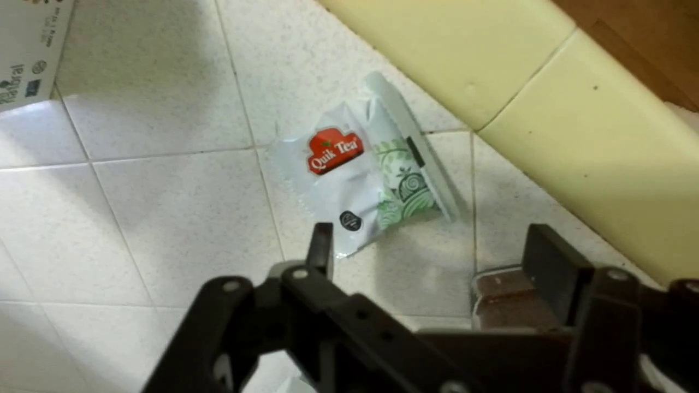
The point at <166, 244> or the printed white carton at <33, 49>: which one is nearer the camera?
Answer:
the printed white carton at <33, 49>
The point at <466, 128> vs the point at <113, 196>: is the first one farther from the camera?
Answer:
nope
Find the depth of the Quik Tea packet at <355, 175>.
Answer:
20.1 cm
i need the depth for the point at <90, 286>
Answer:
28.8 cm
